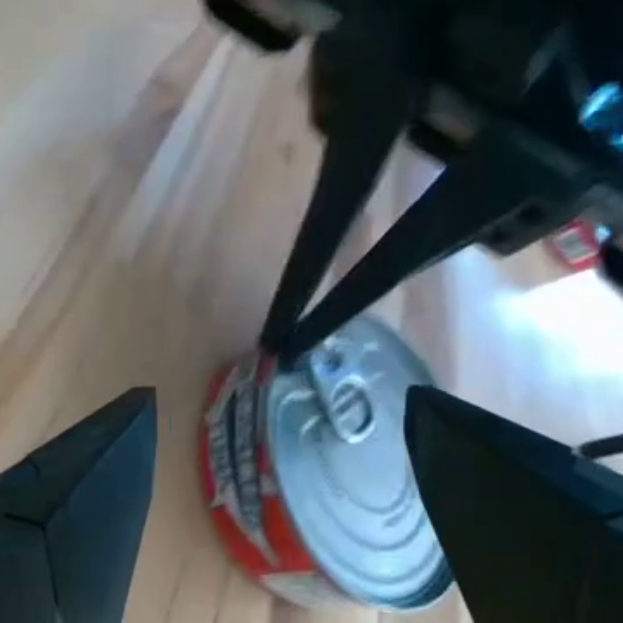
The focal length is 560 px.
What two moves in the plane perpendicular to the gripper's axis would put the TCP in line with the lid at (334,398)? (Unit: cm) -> Right by 1.7 cm, then down by 2.2 cm.
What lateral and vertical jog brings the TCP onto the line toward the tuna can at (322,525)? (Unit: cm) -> Right by 1.0 cm, then down by 4.1 cm.
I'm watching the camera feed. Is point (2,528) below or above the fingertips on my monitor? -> Below.
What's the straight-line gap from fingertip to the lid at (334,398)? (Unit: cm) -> 5.0 cm.
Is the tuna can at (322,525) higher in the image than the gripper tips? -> No.
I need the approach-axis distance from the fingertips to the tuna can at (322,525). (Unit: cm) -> 1.5 cm.
